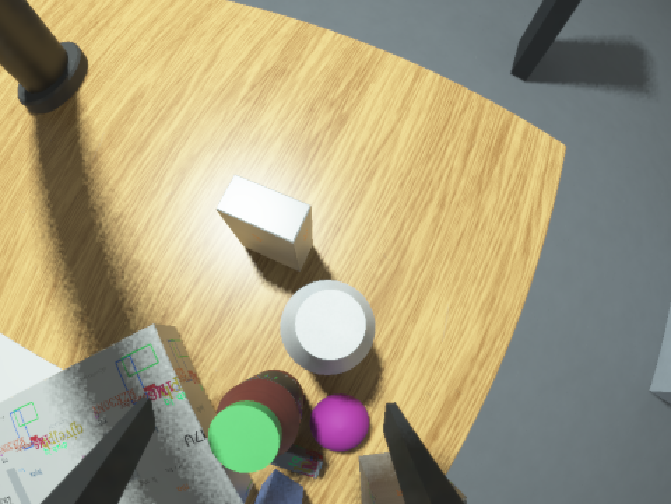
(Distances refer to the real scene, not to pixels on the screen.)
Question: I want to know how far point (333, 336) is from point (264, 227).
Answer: 2.9 inches.

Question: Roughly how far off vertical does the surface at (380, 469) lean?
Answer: 0 deg.

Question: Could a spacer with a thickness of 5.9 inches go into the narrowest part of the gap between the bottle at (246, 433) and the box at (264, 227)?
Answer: No.

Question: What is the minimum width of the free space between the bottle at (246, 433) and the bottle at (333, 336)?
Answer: 0.6 inches.

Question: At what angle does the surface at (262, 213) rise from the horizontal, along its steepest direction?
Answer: 0 deg.

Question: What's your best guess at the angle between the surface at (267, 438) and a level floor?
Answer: 0 deg.

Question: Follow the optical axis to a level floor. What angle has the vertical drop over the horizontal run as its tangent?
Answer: 76 deg.

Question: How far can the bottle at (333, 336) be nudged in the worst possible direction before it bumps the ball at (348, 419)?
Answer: 0.7 inches.

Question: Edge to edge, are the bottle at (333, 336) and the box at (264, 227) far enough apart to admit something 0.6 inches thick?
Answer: Yes.

